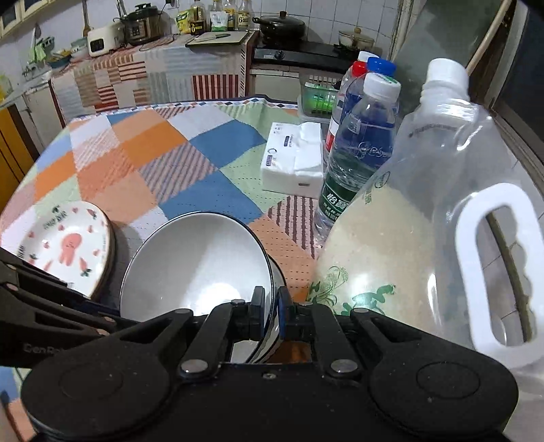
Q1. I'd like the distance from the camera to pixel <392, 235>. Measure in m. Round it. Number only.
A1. 0.15

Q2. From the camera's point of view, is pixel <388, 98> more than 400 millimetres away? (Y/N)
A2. N

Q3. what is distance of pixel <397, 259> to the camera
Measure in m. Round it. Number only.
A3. 0.14

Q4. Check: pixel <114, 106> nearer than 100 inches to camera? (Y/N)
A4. Y

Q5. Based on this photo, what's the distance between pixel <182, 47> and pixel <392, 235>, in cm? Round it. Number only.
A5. 135

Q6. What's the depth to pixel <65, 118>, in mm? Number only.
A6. 1208

